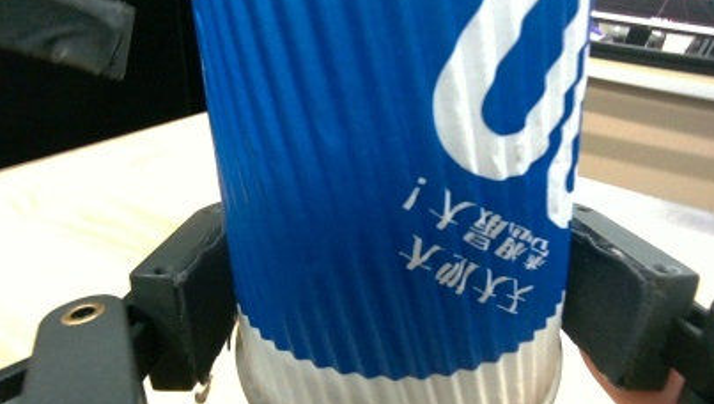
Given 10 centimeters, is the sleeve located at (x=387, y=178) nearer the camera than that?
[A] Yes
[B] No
[A] Yes
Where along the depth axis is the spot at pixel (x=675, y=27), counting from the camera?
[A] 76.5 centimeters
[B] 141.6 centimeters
[B] 141.6 centimeters
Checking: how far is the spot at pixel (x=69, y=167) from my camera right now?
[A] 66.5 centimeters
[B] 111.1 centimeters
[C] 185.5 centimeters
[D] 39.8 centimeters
[D] 39.8 centimeters
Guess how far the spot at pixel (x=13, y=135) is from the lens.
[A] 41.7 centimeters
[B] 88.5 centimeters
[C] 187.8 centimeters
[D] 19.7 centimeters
[B] 88.5 centimeters
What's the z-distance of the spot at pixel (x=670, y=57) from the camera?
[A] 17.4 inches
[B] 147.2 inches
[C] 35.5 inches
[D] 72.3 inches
[C] 35.5 inches
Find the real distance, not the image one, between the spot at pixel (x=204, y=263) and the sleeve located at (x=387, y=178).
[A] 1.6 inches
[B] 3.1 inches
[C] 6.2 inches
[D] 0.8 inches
[A] 1.6 inches
